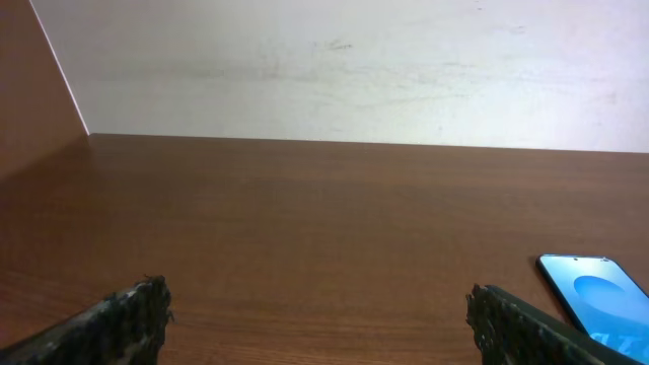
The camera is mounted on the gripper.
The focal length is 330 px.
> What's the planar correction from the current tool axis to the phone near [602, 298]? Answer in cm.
right 25.1 cm, then down 15.1 cm
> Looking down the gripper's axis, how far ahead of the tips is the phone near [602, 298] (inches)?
5.8 in
